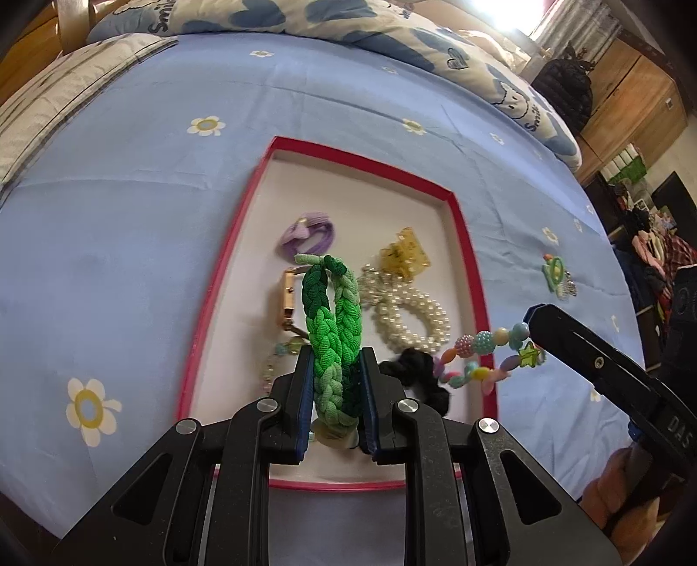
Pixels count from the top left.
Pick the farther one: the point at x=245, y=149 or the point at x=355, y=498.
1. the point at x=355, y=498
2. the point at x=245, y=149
2
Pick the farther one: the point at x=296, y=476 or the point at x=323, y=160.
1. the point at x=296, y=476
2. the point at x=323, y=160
2
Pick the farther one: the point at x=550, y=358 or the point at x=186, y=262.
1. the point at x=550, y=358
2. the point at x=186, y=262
1
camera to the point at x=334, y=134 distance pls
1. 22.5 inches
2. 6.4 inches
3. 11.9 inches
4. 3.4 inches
3
